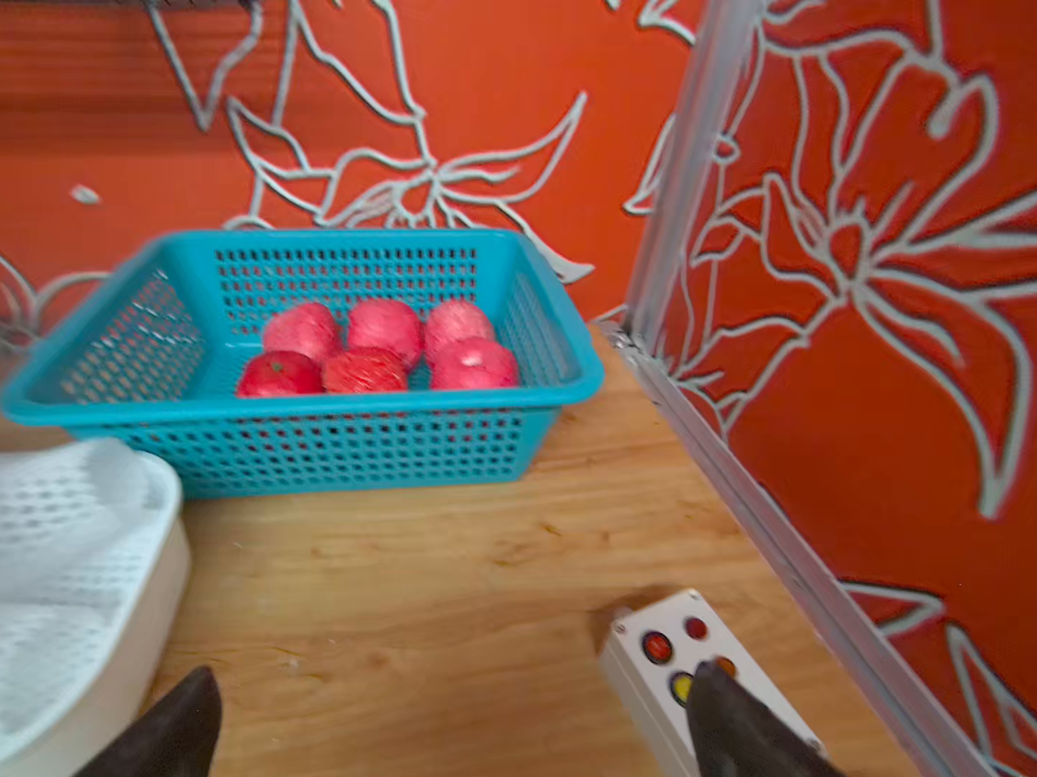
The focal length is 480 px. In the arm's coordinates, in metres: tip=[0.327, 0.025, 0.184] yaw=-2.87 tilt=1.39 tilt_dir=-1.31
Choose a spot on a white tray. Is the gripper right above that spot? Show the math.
White tray: at (16, 770)
Going straight down, the gripper lands: below the image
Offset right in the image ≈ -0.170 m
Offset up in the image ≈ 0.027 m
Image right, in the arm's axes = (cos(yaw), sin(yaw)) = (cos(-2.87), sin(-2.87)) = (-0.963, -0.268)
Image up, in the arm's axes = (-sin(yaw), cos(yaw)) = (0.268, -0.963)
Move = offset right × image right + offset up × image up = -0.170 × (-0.963, -0.268) + 0.027 × (0.268, -0.963) = (0.171, 0.020) m
Target = tip + move = (0.327, 0.025) + (0.171, 0.020) = (0.498, 0.045) m
Length of the move = √(0.171² + 0.020²) = 0.172 m
Lined up (within 0.02 m)? 0.172 ≥ 0.02, so no
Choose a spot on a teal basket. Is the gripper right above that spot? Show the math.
Teal basket: at (135, 369)
Going straight down, the gripper lands: below the image
Offset right in the image ≈ -0.246 m
Offset up in the image ≈ 0.269 m
Image right, in the arm's axes = (cos(yaw), sin(yaw)) = (cos(-2.87), sin(-2.87)) = (-0.963, -0.268)
Image up, in the arm's axes = (-sin(yaw), cos(yaw)) = (0.268, -0.963)
Move = offset right × image right + offset up × image up = -0.246 × (-0.963, -0.268) + 0.269 × (0.268, -0.963) = (0.309, -0.193) m
Target = tip + move = (0.327, 0.025) + (0.309, -0.193) = (0.636, -0.168) m
Length of the move = √(0.309² + (-0.193)²) = 0.364 m
Lined up (within 0.02 m)? 0.364 ≥ 0.02, so no
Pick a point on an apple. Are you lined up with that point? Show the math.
Apple: at (282, 372)
Going straight down, the gripper lands: below the image
Offset right in the image ≈ -0.129 m
Offset up in the image ≈ 0.260 m
Image right, in the arm's axes = (cos(yaw), sin(yaw)) = (cos(-2.87), sin(-2.87)) = (-0.963, -0.268)
Image up, in the arm's axes = (-sin(yaw), cos(yaw)) = (0.268, -0.963)
Move = offset right × image right + offset up × image up = -0.129 × (-0.963, -0.268) + 0.260 × (0.268, -0.963) = (0.194, -0.216) m
Target = tip + move = (0.327, 0.025) + (0.194, -0.216) = (0.521, -0.191) m
Length of the move = √(0.194² + (-0.216)²) = 0.290 m
Lined up (within 0.02 m)? 0.290 ≥ 0.02, so no
